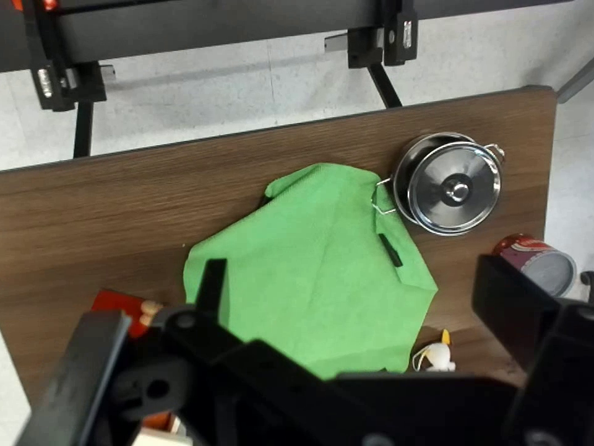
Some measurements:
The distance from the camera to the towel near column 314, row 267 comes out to 52 cm.
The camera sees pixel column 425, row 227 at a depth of 48 cm.
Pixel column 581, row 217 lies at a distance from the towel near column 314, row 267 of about 120 cm.
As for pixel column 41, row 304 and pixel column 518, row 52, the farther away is pixel column 518, row 52.
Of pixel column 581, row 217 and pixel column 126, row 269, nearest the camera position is pixel column 126, row 269.
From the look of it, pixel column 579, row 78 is 115 cm from the camera.
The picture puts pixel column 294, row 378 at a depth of 9 cm.
